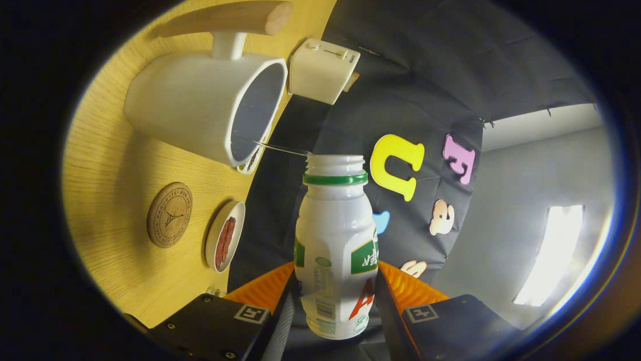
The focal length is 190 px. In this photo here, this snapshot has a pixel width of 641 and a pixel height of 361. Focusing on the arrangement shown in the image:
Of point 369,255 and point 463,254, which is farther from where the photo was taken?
point 463,254

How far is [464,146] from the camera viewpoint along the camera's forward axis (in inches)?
43.66

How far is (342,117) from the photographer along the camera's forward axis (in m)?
0.881

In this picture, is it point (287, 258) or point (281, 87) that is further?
point (287, 258)

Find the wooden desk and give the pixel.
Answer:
(110, 164)

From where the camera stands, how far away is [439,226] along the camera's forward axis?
3.267 feet

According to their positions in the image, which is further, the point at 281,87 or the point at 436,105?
the point at 436,105

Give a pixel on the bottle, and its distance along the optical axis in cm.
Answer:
[335, 244], 9.6 cm

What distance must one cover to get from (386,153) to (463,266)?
1.446 m

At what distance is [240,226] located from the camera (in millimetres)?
440

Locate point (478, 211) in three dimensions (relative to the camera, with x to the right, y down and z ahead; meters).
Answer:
(1.611, 0.349, 1.421)

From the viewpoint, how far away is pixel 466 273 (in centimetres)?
110.7

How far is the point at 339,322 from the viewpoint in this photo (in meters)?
0.100

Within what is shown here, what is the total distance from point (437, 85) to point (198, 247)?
5.308 ft

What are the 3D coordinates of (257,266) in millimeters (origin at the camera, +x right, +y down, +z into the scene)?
(-296, 440, 748)

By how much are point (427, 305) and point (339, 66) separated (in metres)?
0.537

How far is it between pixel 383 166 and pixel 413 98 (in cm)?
59.6

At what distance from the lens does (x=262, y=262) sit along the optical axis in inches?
29.69

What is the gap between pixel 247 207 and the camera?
75.2 cm
